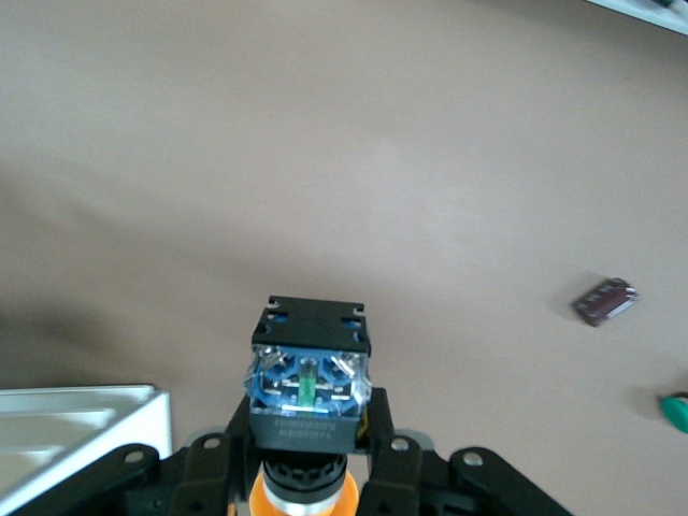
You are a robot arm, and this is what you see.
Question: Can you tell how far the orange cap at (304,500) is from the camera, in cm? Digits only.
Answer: 14.2

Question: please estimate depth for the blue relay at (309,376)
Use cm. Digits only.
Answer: 13.2

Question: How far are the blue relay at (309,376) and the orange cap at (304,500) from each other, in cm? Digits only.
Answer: 4.6

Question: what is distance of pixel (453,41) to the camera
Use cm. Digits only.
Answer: 43.8

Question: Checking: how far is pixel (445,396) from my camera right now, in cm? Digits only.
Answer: 46.4

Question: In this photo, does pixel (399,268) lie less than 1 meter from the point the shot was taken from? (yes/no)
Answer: Yes.

